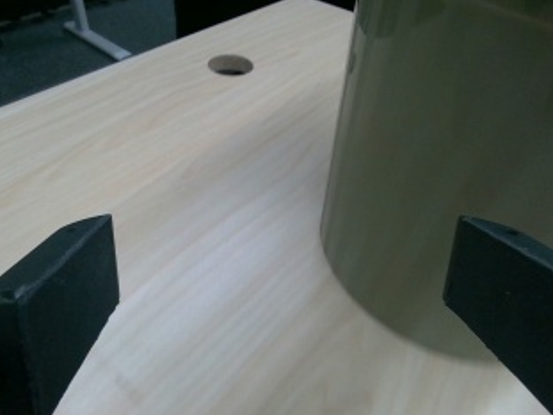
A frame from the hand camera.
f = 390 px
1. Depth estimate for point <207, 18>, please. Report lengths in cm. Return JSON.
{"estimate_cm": 149.8}
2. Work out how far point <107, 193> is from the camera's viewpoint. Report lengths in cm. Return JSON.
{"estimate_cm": 26.9}
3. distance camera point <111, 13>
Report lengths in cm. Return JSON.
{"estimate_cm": 197.5}
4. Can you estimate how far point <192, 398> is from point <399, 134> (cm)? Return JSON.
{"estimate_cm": 15.4}
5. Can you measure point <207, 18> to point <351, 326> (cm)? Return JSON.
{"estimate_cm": 154.5}
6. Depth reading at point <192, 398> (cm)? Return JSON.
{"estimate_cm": 18.5}
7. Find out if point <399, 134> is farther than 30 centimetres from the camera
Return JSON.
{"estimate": false}
